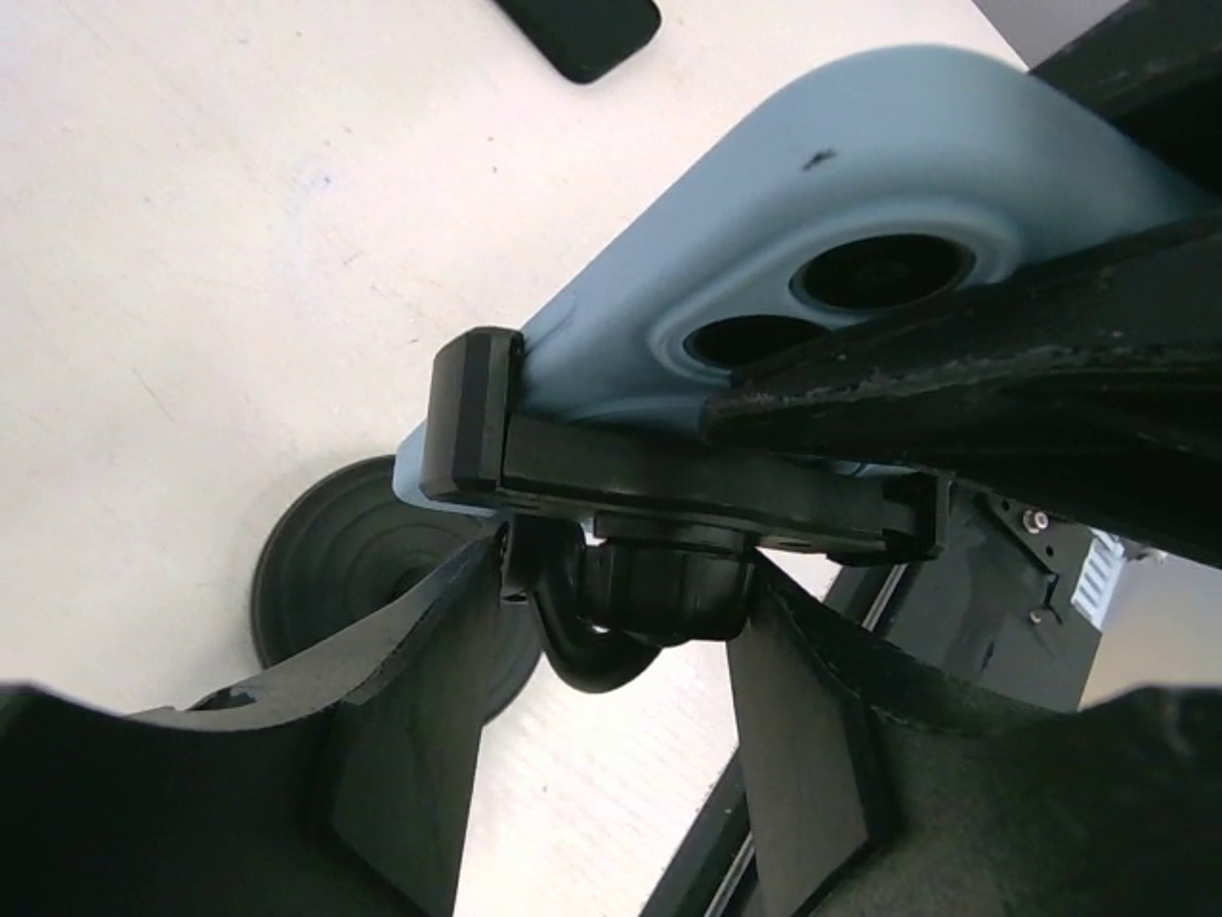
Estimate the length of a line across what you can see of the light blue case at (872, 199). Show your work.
Real span ≈ 6.6 cm
Edges: (525, 350), (1080, 109)
Apparent span = √((1080 - 525)² + (350 - 109)²) = 605 px
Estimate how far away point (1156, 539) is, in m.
0.093
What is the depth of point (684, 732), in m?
0.322
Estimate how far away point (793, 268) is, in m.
0.069
